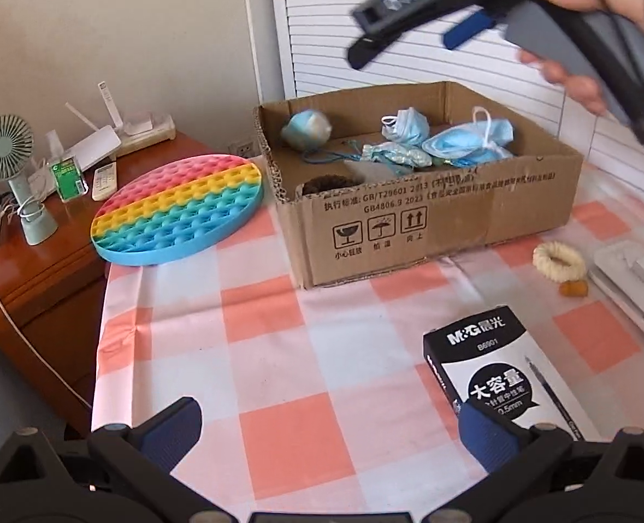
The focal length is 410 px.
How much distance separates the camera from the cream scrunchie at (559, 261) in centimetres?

The cream scrunchie at (559, 261) sits about 30.1 cm away.

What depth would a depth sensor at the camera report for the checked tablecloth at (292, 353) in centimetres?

I'd say 26.1 cm.

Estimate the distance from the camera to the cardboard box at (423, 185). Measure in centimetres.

About 26.7 cm from the camera.

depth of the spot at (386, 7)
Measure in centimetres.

Looks like 17.8 cm.

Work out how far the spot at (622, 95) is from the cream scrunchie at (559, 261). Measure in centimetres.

Roughly 17.2 cm.

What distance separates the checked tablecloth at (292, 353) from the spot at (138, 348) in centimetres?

About 11.4 cm, straight-line.

